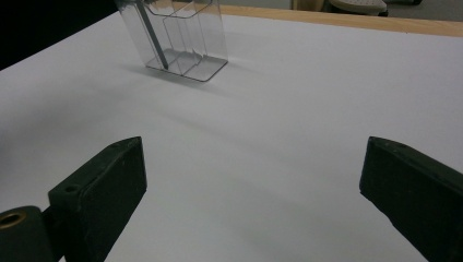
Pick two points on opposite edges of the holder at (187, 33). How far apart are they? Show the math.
True span ~ 13.2 cm
Edge pixels: (133, 40), (225, 40)
Apparent span = 225 - 133 = 92 px
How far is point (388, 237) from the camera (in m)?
0.159
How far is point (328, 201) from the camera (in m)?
0.182
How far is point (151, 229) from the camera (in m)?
0.187
